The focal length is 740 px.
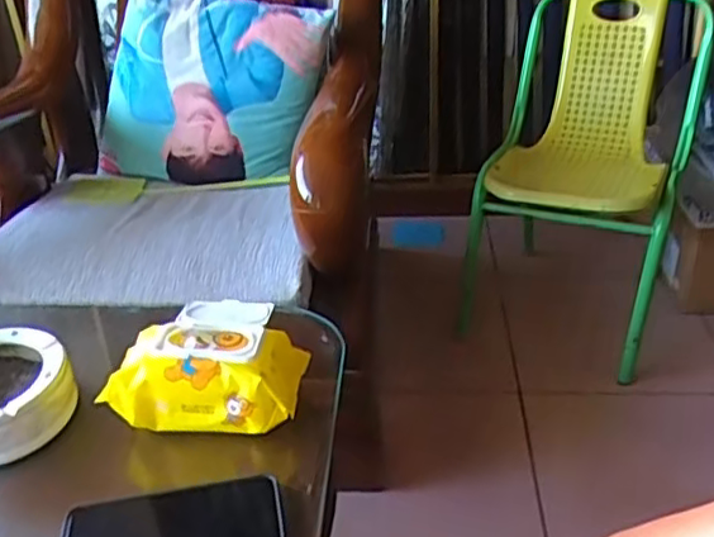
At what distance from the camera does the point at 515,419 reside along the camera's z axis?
1.325 meters

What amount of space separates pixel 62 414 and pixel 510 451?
896 millimetres

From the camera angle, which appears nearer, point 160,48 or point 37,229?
point 37,229

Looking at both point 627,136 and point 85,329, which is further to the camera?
point 627,136

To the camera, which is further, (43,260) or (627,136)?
(627,136)

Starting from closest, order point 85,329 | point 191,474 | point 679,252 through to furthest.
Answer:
point 191,474, point 85,329, point 679,252

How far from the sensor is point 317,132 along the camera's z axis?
41.12 inches

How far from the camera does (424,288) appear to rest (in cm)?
152.1

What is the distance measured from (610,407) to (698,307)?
1.074ft

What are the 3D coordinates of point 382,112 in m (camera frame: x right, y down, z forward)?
(0.066, -0.399, 1.913)

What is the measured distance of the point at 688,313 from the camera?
148.0 cm

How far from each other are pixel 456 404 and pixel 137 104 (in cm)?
80.8

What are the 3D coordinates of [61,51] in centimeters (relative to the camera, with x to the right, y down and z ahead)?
(-60.6, -44.5, 153.1)

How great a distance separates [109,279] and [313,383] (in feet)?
1.552

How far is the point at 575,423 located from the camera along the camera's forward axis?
1339 mm

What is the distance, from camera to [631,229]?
4.318 feet

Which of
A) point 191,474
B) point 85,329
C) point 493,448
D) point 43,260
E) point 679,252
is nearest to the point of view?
point 191,474

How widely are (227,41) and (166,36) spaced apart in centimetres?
11.9

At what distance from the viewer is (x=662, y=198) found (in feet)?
4.210

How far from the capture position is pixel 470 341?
1.524 meters

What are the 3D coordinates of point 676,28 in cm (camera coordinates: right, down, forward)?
(63.0, -47.3, 148.7)

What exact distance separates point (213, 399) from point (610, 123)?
1.072m

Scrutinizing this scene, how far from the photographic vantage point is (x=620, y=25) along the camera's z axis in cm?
137.8
